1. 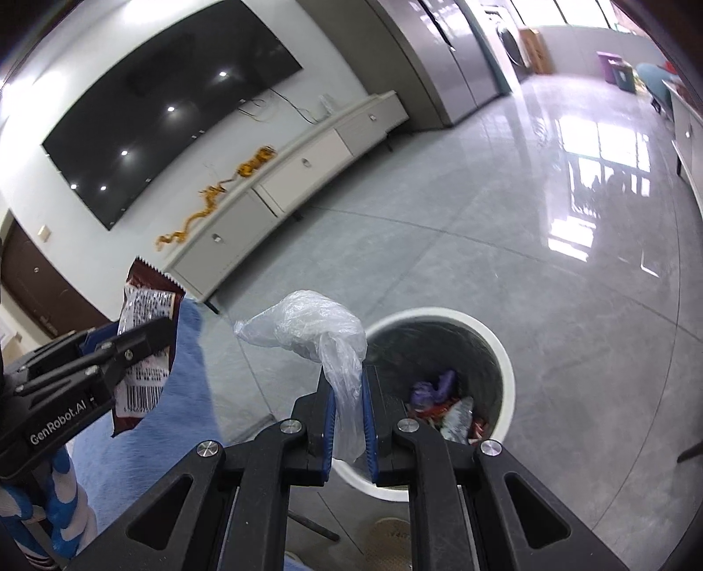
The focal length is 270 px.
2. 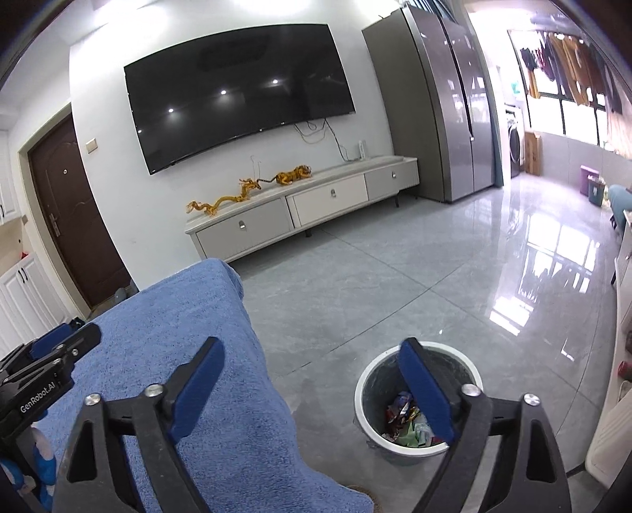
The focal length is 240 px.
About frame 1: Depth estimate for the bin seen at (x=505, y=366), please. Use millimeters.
260
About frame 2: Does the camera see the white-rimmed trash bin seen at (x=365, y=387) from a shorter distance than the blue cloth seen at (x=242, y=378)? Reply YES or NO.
NO
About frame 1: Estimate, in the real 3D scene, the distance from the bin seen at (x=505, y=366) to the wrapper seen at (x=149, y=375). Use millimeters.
326
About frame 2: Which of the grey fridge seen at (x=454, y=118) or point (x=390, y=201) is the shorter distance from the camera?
grey fridge seen at (x=454, y=118)
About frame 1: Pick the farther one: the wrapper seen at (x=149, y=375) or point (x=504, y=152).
point (x=504, y=152)
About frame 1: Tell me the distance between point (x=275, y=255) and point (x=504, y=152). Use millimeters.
1338
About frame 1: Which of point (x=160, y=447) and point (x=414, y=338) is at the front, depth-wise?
point (x=160, y=447)
